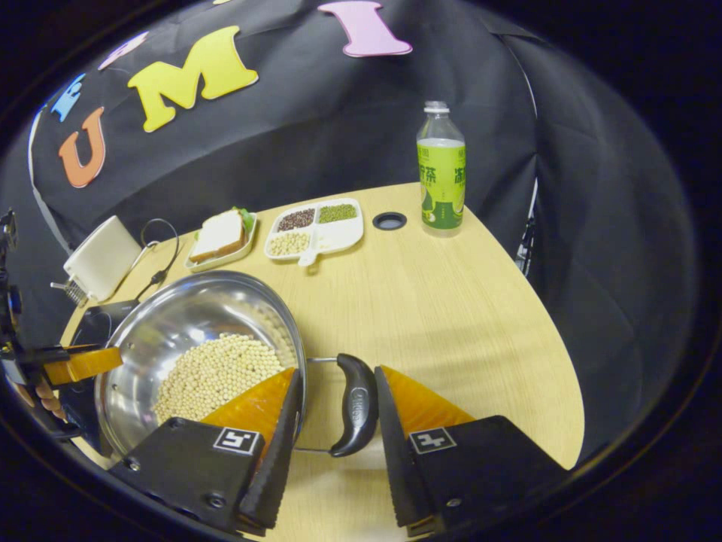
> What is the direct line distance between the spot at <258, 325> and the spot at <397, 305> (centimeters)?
14.9
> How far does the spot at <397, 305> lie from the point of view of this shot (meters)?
0.262
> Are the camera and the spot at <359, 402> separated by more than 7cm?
Yes.
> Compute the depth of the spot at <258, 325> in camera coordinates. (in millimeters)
218
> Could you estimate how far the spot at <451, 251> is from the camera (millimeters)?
314
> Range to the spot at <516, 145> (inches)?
19.6
